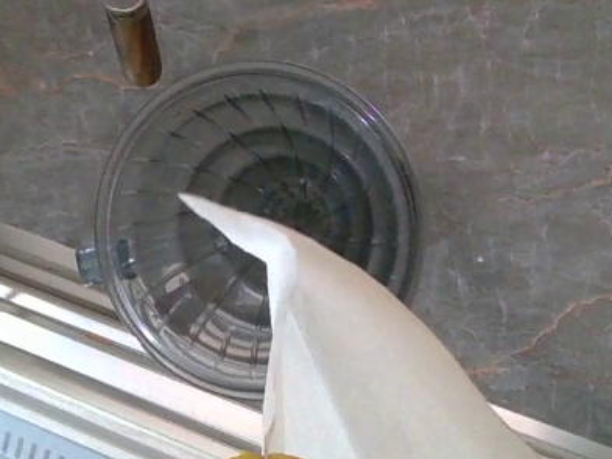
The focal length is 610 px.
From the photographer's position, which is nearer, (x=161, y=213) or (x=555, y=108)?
(x=161, y=213)

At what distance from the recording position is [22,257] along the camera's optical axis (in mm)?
399

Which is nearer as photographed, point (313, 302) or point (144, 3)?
point (313, 302)

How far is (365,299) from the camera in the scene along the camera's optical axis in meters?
0.172

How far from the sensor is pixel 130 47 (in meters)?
0.298

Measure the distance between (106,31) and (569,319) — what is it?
318 millimetres

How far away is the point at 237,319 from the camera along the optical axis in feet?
0.705

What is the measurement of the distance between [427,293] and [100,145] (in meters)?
0.220

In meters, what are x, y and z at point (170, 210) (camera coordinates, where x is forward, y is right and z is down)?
(0.211, -0.048, -0.006)

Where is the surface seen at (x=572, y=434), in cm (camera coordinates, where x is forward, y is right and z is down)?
(33.8, 14.6, 11.3)

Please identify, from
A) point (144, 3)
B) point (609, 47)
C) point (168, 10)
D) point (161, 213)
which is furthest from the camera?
point (168, 10)

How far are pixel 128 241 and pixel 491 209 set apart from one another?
0.211m

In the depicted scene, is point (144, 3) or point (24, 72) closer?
point (144, 3)

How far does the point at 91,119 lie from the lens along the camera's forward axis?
38.0 centimetres

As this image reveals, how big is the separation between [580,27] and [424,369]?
23.5 cm

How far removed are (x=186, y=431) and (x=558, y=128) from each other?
11.19 inches

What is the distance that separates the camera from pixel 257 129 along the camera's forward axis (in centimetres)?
20.7

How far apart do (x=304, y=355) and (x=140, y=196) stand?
0.080 metres

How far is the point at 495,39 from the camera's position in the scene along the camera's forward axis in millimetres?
331

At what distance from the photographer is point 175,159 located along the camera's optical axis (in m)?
0.206

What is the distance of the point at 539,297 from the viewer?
33.7 centimetres

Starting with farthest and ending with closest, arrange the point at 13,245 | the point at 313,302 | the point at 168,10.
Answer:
the point at 13,245 > the point at 168,10 > the point at 313,302

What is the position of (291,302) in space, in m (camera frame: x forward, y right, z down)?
(0.170, -0.004, 0.021)
